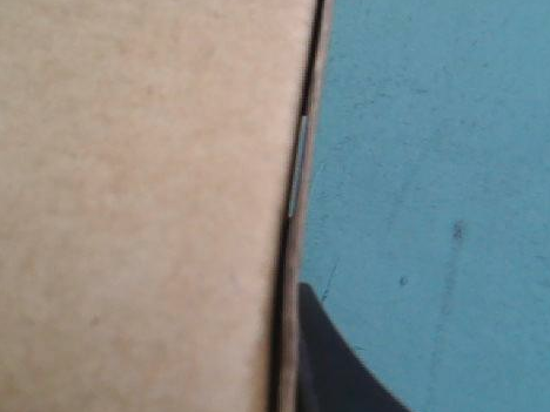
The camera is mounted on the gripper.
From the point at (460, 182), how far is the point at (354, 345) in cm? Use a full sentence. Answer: The direct distance between the point at (460, 182) and the point at (354, 345) works out to 9.8 centimetres.
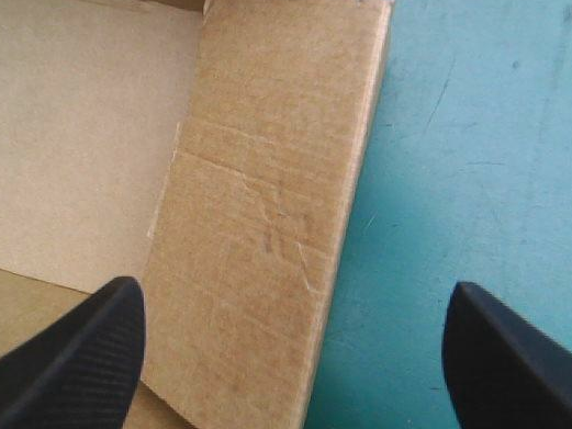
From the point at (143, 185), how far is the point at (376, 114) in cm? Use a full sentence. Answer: The direct distance between the point at (143, 185) and the point at (376, 114) works out to 14.2 centimetres.
